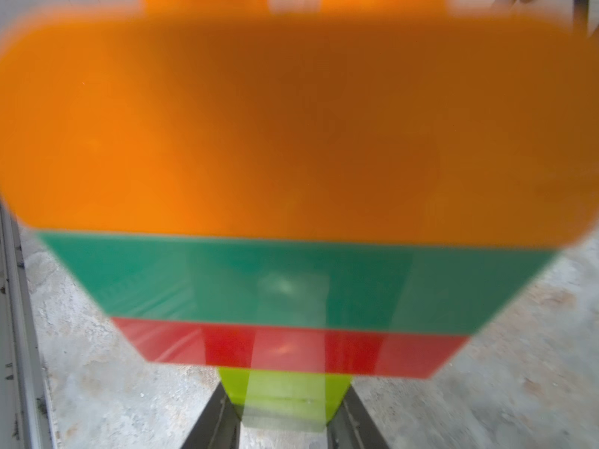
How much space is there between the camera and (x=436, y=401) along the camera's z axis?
0.152 m

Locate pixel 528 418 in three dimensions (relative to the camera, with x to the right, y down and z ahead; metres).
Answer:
(0.127, 0.101, 0.145)

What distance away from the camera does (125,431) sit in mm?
157

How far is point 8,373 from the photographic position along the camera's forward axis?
18.7 cm

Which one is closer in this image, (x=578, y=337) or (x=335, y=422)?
(x=335, y=422)

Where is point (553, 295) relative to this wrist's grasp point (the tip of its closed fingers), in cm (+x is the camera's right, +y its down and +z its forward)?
(17.4, -1.1, 8.6)

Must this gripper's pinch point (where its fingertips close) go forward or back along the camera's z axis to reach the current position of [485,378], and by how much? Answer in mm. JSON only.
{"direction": "forward", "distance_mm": 64}

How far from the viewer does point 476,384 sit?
0.509 feet

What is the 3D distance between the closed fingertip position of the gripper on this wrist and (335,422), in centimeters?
2.4

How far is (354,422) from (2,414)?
0.923 feet

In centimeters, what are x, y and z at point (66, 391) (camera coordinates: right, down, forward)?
(-18.0, 12.0, 17.5)

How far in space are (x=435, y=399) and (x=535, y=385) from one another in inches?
2.21

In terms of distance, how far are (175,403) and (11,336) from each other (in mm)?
180

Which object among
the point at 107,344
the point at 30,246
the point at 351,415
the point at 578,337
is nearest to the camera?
the point at 351,415

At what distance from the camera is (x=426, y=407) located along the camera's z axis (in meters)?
0.151

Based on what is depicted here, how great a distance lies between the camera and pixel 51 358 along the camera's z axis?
19.0cm

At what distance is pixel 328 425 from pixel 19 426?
24.4 cm

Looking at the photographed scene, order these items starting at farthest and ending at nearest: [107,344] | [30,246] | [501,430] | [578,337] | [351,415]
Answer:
[30,246], [107,344], [578,337], [501,430], [351,415]

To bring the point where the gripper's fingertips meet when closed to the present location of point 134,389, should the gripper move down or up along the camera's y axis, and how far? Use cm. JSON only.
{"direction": "down", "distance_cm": 5.8}

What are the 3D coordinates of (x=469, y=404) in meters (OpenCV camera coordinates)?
(0.099, 0.098, 0.150)

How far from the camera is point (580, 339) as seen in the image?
16.3 centimetres

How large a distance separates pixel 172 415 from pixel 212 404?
5.12 inches

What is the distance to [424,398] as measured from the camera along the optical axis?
0.504 ft

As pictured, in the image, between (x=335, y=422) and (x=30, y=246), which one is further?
(x=30, y=246)

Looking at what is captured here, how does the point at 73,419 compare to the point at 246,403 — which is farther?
the point at 73,419

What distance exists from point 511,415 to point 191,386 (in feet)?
0.649

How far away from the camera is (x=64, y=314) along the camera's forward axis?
8.32 inches
